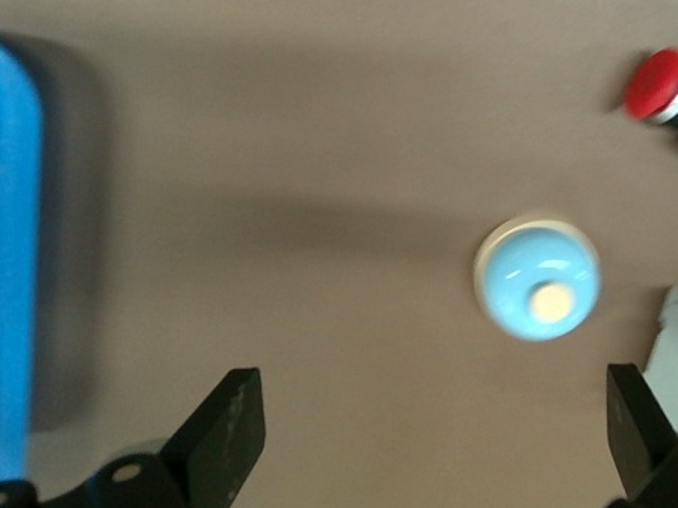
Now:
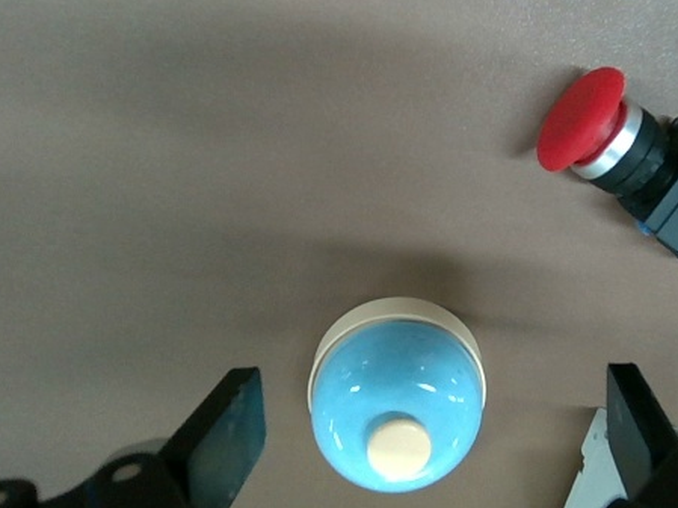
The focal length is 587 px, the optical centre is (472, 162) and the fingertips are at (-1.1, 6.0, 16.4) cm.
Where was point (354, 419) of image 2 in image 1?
[516, 291]
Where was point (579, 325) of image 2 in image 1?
[656, 227]
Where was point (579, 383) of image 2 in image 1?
[658, 269]
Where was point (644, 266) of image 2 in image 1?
out of view
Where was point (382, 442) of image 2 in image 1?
[540, 300]
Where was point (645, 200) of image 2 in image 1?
out of view
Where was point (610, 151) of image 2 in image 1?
[674, 104]
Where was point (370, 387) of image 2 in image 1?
[526, 268]
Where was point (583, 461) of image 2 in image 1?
[661, 326]
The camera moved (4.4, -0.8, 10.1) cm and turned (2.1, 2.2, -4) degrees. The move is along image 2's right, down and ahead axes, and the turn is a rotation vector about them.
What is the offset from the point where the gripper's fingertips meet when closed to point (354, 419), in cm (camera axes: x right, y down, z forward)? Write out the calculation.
Same point in image 1: (516, 291)
Lens distortion: small
Without the rotation = (516, 291) rotated by (-2.1, -2.2, 4) degrees = (484, 315)
Disparity in x = 484 − 354 = 130 px
Pixels from centre = 484 − 472 = 12 px
Depth = (focal length × move right − pixels from centre × move ahead) / disparity = (587 × 4.4 − 12 × 10.1) / 130 = (2582.8 − 121.2) / 130 = 2461.6 / 130 = 18.9 cm
Right of the camera = (x − centre x) × depth / focal length = (354 − 472) × 18.9 / 587 = -3.8 cm
Down from the camera = (y − centre y) × depth / focal length = (419 − 162) × 18.9 / 587 = 8.3 cm
From the fingertips = (right, down, depth) − fingertips = (-3.8, 8.3, 18.9) − (-1.1, 6.0, 16.4) = (-2.7, 2.3, 2.5) cm
Between the fingers? no
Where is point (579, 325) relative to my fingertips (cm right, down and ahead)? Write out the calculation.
Same point in image 1: (656, 227)
Lens distortion: small
Without the rotation = (656, 227) rotated by (-2.1, -2.2, 4) degrees = (627, 260)
Disparity in y = 260 − 325 = -65 px
Pixels from centre = 260 − 162 = 98 px
Depth = (focal length × move down − pixels from centre × move ahead) / disparity = (587 × (-0.8) − 98 × 10.1) / (-65) = (-469.6 − 989.8) / (-65) = -1459.4 / (-65) = 22.5 cm
Right of the camera = (x − centre x) × depth / focal length = (579 − 472) × 22.5 / 587 = 4.1 cm
Down from the camera = (y − centre y) × depth / focal length = (325 − 162) × 22.5 / 587 = 6.2 cm
From the fingertips = (right, down, depth) − fingertips = (4.1, 6.2, 22.5) − (-1.1, 6.0, 16.4) = (5.2, 0.2, 6.1) cm
Between the fingers? no
